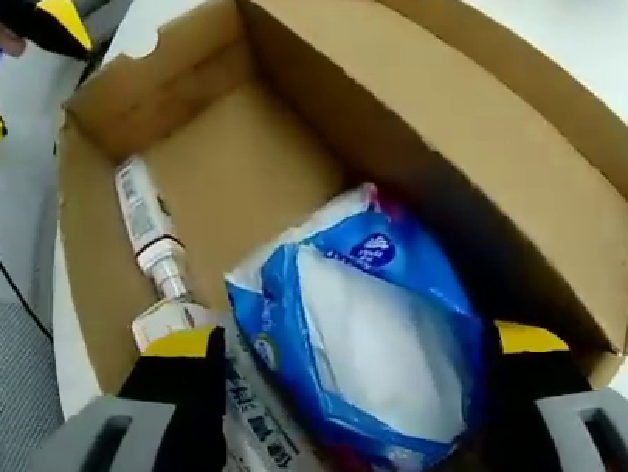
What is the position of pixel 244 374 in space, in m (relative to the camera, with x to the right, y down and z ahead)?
(-0.034, 0.067, 0.145)

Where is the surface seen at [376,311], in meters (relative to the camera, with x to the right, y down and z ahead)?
(0.023, 0.029, 0.122)

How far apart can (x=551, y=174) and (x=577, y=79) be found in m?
0.10

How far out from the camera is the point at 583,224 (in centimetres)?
10.3

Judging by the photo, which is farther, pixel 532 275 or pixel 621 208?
pixel 621 208

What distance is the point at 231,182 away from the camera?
21.6cm

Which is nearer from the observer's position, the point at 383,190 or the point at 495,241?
the point at 495,241

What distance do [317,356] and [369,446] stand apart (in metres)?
0.04

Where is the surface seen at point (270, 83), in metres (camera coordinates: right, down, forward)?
(-0.037, -0.119, 0.237)

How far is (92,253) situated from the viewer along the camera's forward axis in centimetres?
14.1

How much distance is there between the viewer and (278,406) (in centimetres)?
14.3

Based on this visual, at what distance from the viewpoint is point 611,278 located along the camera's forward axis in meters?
0.09

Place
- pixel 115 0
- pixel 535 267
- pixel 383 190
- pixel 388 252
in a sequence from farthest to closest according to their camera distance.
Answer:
pixel 115 0 > pixel 383 190 > pixel 388 252 > pixel 535 267

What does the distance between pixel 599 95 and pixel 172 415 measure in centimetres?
35.9

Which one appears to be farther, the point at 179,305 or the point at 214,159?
the point at 214,159

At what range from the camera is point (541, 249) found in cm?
8.5

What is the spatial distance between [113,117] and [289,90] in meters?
0.13

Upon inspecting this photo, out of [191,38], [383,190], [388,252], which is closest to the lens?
[388,252]

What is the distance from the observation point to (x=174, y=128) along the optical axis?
240mm

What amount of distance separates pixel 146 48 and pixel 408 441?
1.478 ft

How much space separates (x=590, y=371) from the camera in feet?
0.23

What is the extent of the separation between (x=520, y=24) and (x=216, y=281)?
1.211 ft

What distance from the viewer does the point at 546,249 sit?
8.5cm
